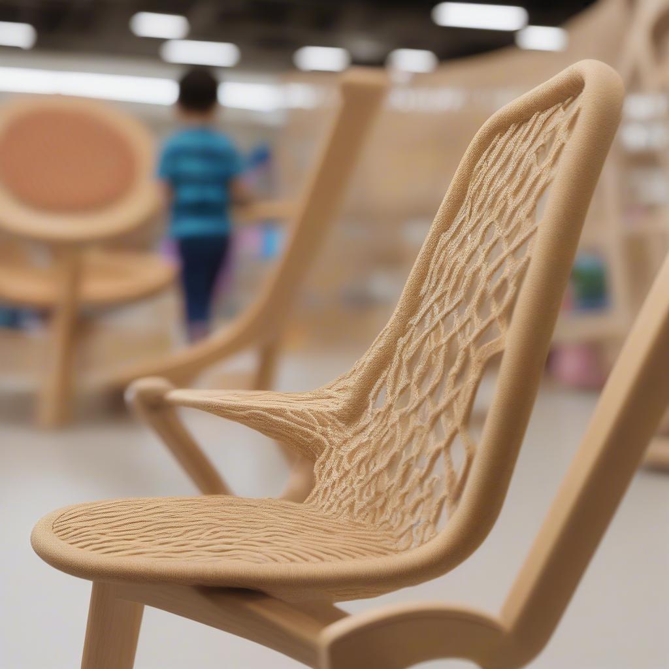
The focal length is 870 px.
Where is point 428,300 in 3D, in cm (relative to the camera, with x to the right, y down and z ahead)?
(7, -2, 61)

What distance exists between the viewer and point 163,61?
6547 mm

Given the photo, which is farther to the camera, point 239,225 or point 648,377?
point 239,225

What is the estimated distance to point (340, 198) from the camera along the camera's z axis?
1.51 metres

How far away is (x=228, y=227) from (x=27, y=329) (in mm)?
727

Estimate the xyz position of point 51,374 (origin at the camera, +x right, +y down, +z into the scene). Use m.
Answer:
(-0.71, 0.10, 2.17)

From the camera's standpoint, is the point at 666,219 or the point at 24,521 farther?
the point at 666,219

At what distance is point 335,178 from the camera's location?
4.79 feet

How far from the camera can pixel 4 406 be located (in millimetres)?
2344

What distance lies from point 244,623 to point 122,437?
5.07 feet

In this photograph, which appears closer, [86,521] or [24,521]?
[86,521]

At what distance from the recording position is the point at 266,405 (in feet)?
2.02

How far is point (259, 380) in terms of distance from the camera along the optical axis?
162 centimetres

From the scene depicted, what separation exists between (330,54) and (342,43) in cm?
37

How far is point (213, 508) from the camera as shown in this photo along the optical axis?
596 millimetres

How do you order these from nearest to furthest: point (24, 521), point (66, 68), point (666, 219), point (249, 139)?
point (24, 521) → point (666, 219) → point (249, 139) → point (66, 68)

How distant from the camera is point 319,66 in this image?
22.7 feet

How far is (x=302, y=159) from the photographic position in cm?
398

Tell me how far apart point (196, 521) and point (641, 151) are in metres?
2.00

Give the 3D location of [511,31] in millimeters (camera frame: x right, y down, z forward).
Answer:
(1263, -2170, 6227)

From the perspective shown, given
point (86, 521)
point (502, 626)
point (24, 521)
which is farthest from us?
point (24, 521)

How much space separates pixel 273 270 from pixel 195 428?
0.43m

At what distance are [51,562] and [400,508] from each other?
0.22 m
